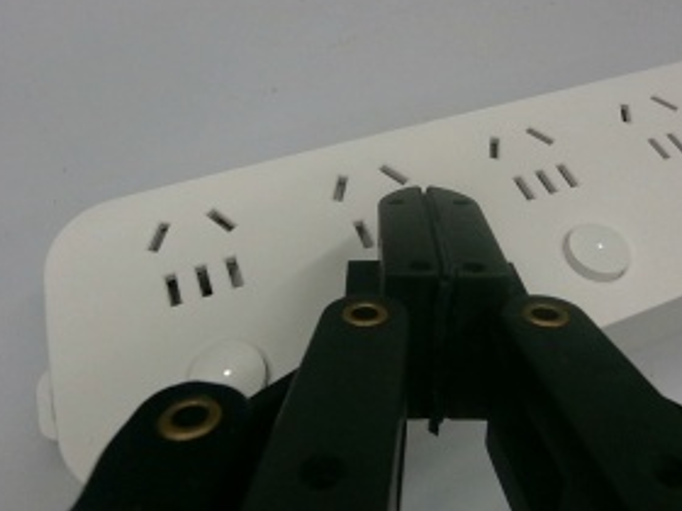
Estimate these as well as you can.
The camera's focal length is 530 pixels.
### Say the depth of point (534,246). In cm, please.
Depth: 11.8 cm.

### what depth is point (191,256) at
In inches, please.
Looks like 4.6 in.

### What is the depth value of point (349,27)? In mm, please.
I'd estimate 217 mm.

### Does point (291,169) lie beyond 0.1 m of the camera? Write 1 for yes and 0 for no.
1

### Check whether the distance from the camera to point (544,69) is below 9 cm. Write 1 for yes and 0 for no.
0

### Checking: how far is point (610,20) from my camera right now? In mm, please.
The depth is 224 mm.

